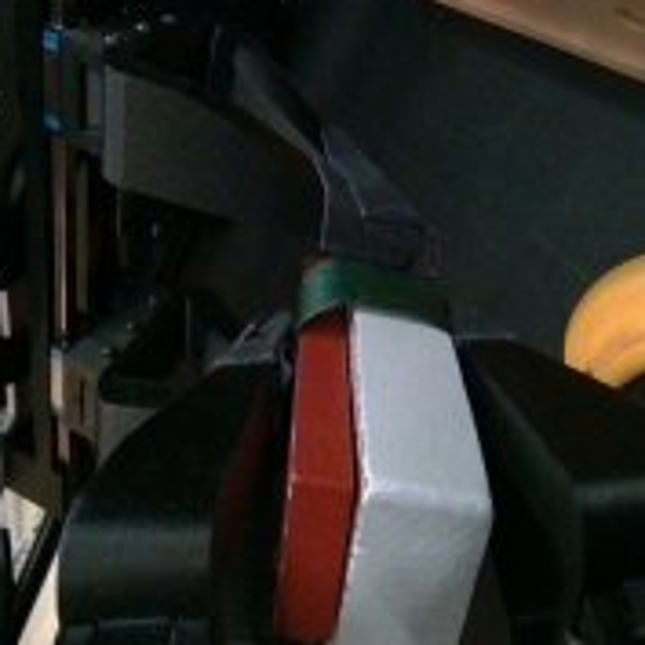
**Pixel (628, 573) and pixel (617, 96): which of them is farther from the lens?**
Pixel (617, 96)

**Tell me the distance between the camera and pixel (184, 632). I need it in cm.**
7.2 centimetres

**Which is at a greater distance from the camera, pixel (584, 267) or pixel (511, 563)?**
Pixel (584, 267)

**Need depth of pixel (278, 286) from the camera. I need it in cm.**
44.1 centimetres

**How far from the camera would you say pixel (628, 559) is in cm?**
7.1 centimetres

**For the log: distance between pixel (628, 573) and pixel (617, 96) in cm?**
24.2 centimetres

**Estimate how far pixel (511, 563) lies from pixel (184, 632) in the physical scene. I need it in cm.**
6.2 centimetres

**Let me check the distance from pixel (584, 267) to pixel (278, 286). I need it in cm.**
23.5 centimetres

